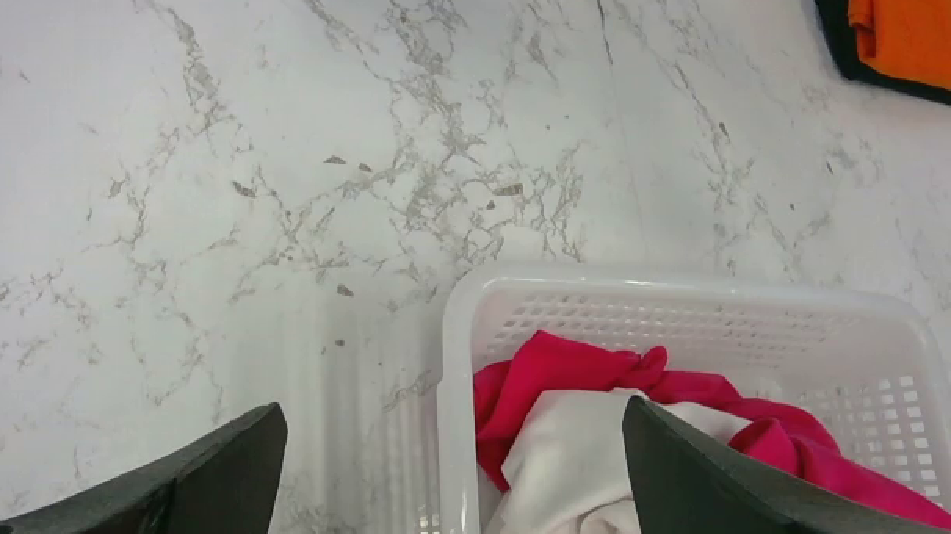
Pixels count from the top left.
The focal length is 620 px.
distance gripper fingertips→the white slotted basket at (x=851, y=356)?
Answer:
About 40.1 centimetres.
